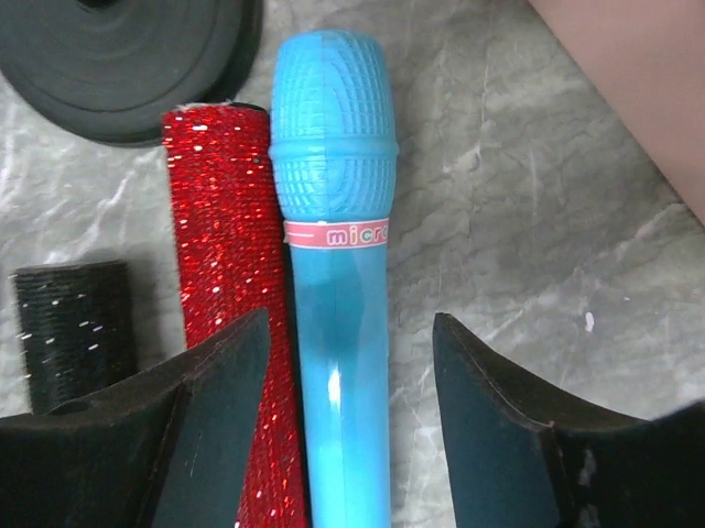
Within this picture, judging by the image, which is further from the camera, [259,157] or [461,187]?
[461,187]

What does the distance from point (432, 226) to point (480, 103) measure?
0.052 meters

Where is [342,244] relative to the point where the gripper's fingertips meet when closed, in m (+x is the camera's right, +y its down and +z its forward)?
(-0.002, -0.024, 0.009)

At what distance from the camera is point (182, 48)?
0.180 metres

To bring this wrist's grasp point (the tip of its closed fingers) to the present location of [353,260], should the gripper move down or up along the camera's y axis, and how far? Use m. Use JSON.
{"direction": "up", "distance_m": 0.019}

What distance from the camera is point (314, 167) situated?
0.497ft

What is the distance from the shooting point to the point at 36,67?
0.186 meters

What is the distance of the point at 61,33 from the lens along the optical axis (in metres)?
0.182

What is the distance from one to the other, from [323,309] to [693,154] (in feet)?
0.429

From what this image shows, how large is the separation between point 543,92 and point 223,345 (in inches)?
6.12

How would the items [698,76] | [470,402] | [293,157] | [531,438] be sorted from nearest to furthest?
[531,438] → [470,402] → [698,76] → [293,157]

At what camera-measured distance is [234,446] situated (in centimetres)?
11.2

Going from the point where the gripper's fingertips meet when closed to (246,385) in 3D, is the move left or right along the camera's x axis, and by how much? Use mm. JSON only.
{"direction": "left", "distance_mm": 26}

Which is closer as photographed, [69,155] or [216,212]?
[216,212]

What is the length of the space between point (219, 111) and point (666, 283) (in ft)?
0.607

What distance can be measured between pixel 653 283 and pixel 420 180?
0.105 m

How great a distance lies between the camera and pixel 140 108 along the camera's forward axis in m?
0.185

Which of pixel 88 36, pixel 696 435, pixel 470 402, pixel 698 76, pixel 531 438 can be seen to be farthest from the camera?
pixel 88 36

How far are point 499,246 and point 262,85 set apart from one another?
117 mm

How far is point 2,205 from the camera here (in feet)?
0.687

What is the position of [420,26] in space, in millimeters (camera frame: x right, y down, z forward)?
(27, -94, 186)

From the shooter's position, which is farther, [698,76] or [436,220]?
[436,220]

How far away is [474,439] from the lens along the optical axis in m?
0.089

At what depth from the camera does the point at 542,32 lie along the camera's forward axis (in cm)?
18.3

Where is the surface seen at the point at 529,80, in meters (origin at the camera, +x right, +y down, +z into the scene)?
(0.070, -0.072, 0.185)

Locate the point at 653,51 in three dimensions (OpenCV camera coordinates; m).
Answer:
(0.084, -0.059, 0.128)

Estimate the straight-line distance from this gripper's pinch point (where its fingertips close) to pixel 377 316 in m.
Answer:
0.022
